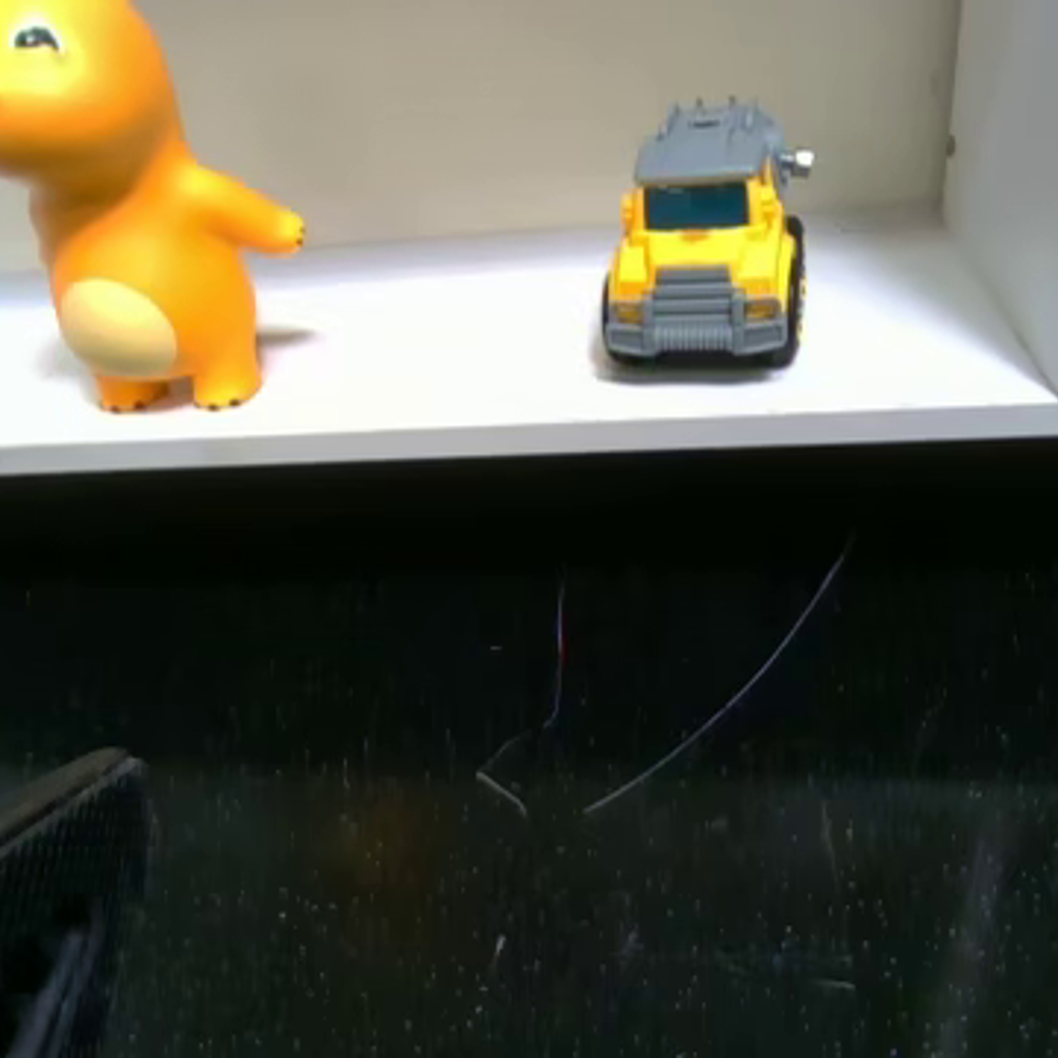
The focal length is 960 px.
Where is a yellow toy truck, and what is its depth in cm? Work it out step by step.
Pixel: (706, 274)
Edge pixels: (698, 356), (717, 107)
Size in pixels = sqrt((717 - 698)**2 + (356 - 107)**2) = 250 px
Real size ~ 7.9 cm
Distance from the camera = focal length * real size / size in pixels = 960 * 7.9 / 250 = 30.3 cm
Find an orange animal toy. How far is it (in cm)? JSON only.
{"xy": [54, 98], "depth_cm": 27.2}
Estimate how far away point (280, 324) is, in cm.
39.8
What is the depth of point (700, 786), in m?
0.295
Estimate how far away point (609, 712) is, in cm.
32.7
